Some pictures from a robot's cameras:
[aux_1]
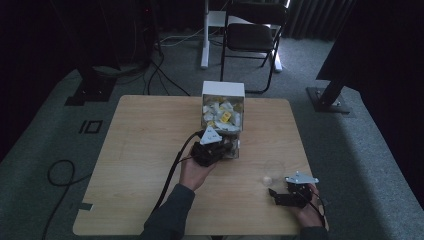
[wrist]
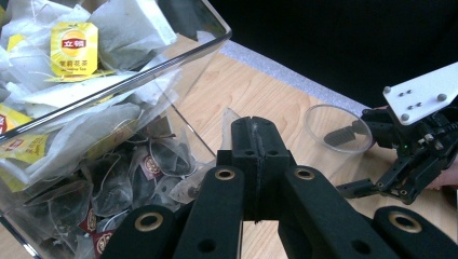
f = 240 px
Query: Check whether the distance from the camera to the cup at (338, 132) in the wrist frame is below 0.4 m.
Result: yes
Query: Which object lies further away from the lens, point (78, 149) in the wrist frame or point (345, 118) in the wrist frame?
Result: point (345, 118) in the wrist frame
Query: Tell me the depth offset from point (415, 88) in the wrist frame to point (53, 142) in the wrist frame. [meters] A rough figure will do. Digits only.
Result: -0.14
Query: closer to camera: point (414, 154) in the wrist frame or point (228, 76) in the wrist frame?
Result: point (414, 154) in the wrist frame
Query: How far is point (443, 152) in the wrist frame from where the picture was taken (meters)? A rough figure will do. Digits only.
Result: 0.23
